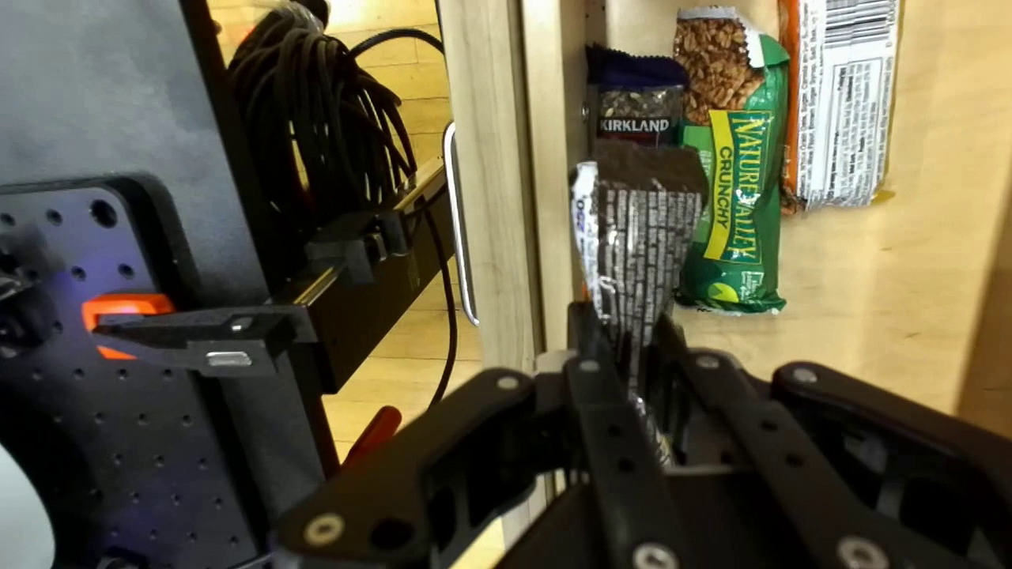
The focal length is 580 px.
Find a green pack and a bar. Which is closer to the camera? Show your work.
Green pack: pixel (738, 205), depth ~ 24.4 cm
Bar: pixel (641, 245), depth ~ 13.9 cm
Comparison: 13.9 < 24.4
Closer: bar
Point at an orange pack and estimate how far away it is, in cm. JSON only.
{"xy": [847, 111], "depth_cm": 22.8}
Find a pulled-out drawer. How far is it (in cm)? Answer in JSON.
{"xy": [552, 119], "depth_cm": 19.0}
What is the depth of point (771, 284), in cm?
26.0
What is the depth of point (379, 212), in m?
0.300
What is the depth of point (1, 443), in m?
0.291
